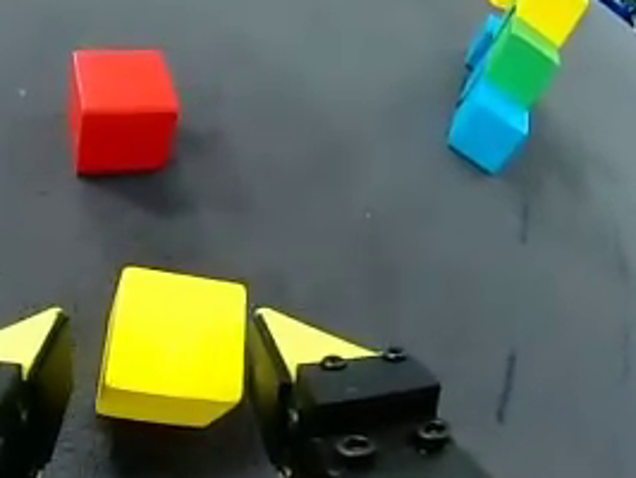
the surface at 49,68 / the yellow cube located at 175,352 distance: 136 millimeters
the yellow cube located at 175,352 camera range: 99 millimeters
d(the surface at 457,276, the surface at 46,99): 169 millimeters
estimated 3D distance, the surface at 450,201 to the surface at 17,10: 210 millimeters
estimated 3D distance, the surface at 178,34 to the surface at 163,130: 84 millimeters
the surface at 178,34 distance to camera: 208 millimeters
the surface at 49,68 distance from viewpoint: 169 millimeters
